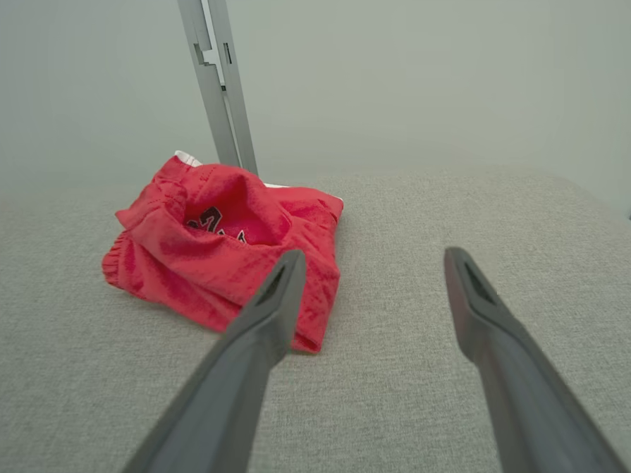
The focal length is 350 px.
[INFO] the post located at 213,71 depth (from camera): 0.675 metres.
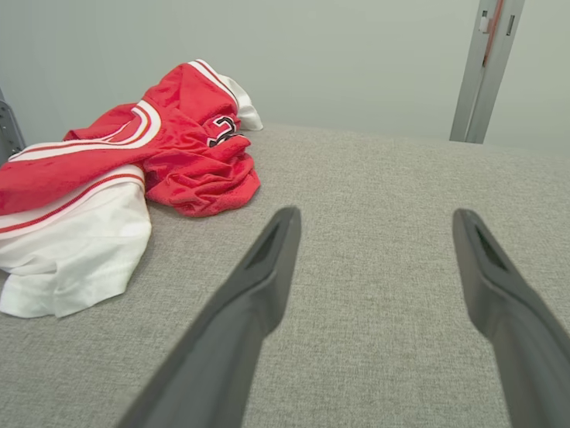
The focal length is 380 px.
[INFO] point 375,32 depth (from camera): 0.667 metres.
